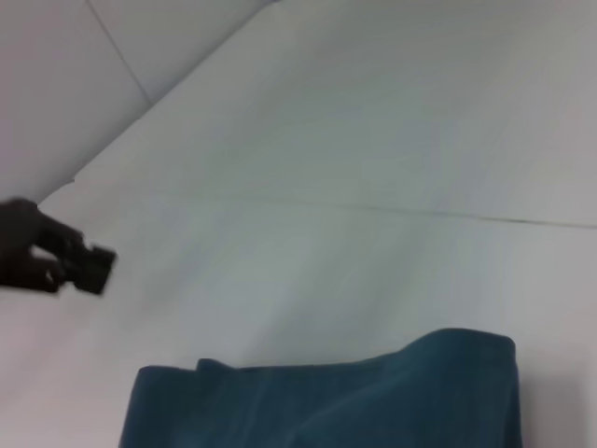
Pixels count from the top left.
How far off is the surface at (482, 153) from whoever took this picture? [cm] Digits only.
55.2
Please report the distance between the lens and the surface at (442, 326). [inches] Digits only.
16.4
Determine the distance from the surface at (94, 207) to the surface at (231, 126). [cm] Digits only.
22.6
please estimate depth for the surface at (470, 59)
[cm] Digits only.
70.4
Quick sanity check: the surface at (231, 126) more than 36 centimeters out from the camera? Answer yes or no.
Yes.
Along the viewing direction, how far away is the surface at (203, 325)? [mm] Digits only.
518
